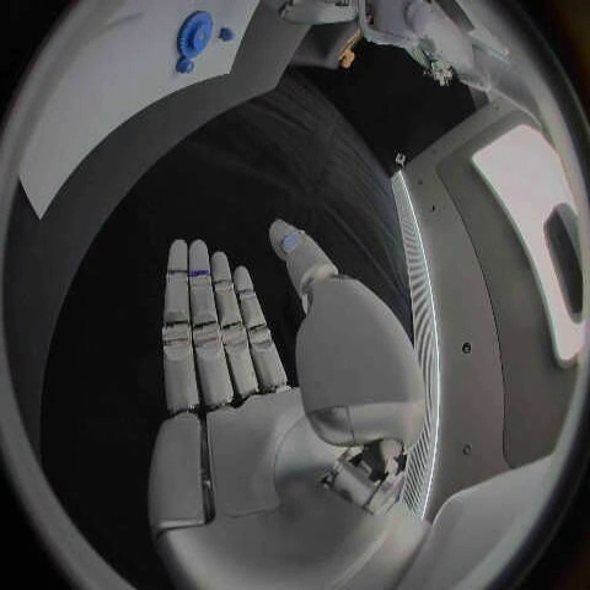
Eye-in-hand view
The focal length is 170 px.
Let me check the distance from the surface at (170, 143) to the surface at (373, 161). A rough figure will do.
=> 2.4 m
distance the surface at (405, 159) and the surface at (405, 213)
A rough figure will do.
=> About 0.9 m.
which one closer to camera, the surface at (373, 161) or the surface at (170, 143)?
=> The surface at (170, 143) is in front.
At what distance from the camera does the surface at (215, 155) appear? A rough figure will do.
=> About 0.6 m.
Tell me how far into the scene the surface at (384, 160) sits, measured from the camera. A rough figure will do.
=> Close to 2.1 m.
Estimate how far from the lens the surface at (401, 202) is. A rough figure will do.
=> 2.0 m or so.
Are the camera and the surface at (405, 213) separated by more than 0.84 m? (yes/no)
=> Yes.
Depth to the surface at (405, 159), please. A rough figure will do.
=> It's about 1.9 m away.
